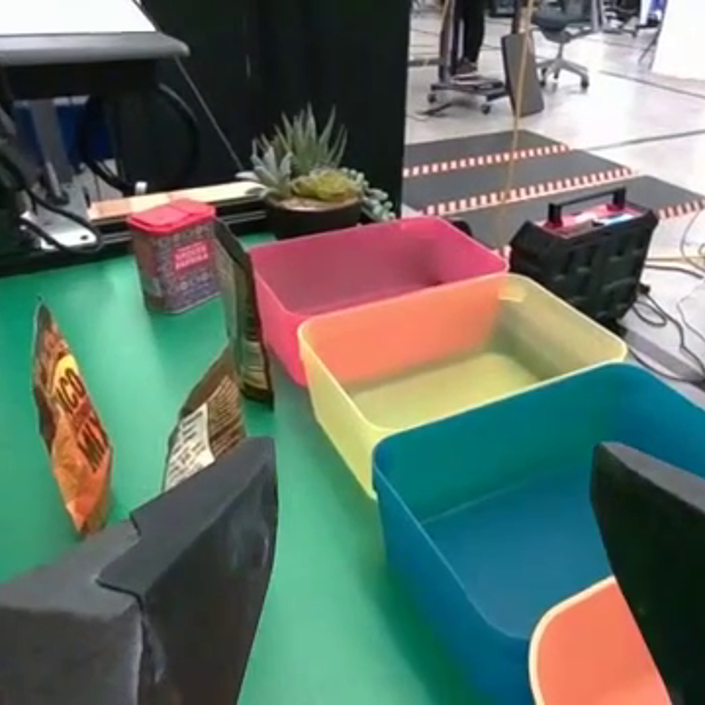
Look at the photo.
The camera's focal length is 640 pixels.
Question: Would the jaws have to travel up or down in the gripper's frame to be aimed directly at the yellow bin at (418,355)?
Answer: down

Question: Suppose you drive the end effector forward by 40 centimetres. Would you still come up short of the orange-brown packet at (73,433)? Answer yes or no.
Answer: no

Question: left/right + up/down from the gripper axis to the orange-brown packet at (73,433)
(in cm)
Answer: 16.7 centimetres left and 9.4 centimetres down

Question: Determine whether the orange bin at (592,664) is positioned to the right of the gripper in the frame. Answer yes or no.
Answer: yes

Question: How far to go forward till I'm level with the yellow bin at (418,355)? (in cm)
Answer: 35.3 centimetres

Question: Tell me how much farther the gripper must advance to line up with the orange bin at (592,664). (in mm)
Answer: 97 millimetres

